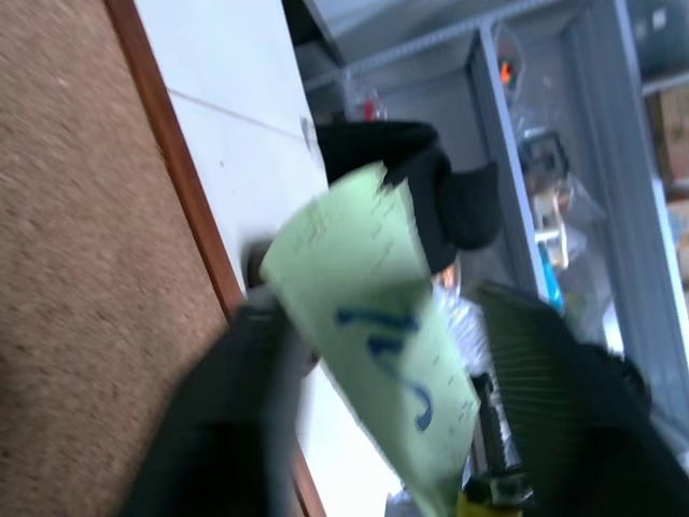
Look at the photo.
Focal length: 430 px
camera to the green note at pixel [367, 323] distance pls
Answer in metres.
roughly 0.093 metres

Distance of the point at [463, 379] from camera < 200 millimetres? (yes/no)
yes

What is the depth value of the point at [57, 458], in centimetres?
roughly 10.2 centimetres

